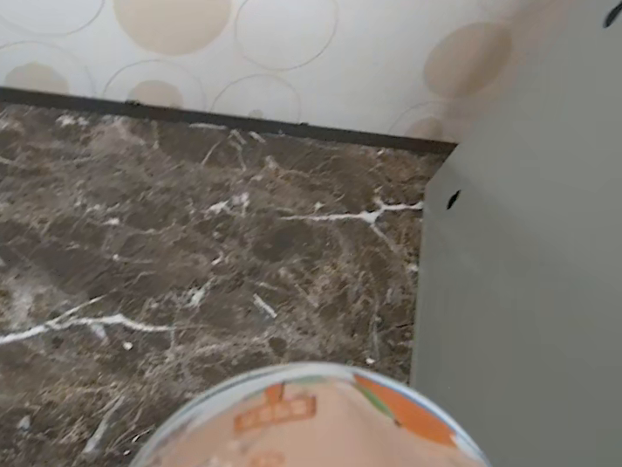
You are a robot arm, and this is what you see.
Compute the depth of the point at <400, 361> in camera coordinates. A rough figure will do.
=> approximately 53 cm
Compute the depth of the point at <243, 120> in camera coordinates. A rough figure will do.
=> approximately 62 cm
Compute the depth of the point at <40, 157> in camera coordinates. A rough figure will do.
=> approximately 51 cm
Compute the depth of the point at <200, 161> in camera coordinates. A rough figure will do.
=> approximately 57 cm
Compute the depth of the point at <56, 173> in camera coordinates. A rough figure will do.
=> approximately 50 cm
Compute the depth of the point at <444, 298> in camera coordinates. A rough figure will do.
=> approximately 52 cm
